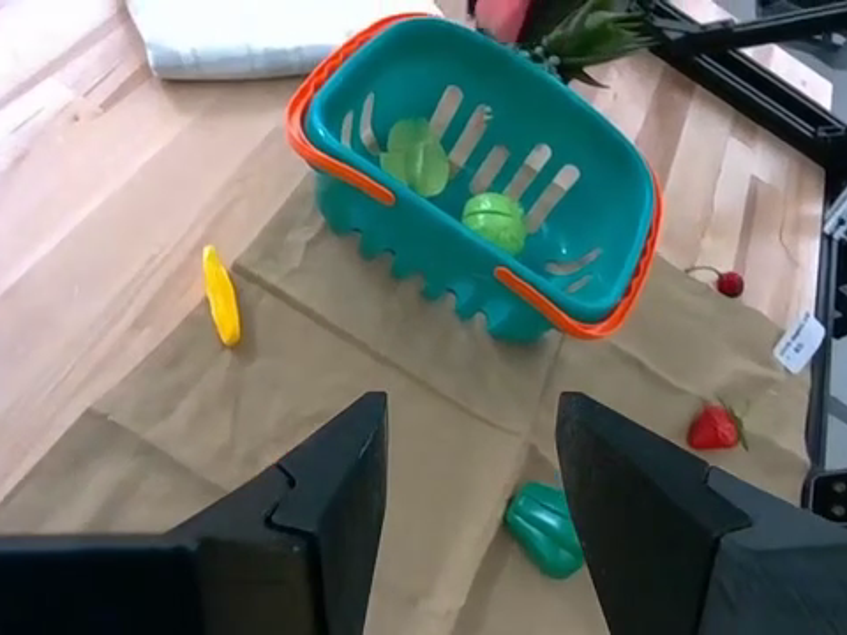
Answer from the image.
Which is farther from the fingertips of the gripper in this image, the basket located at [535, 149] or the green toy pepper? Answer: the basket
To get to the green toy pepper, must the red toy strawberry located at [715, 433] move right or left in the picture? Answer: left
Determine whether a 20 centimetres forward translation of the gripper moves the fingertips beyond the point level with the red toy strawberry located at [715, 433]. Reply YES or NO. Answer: NO
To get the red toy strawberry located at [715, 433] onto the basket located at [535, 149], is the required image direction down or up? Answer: up
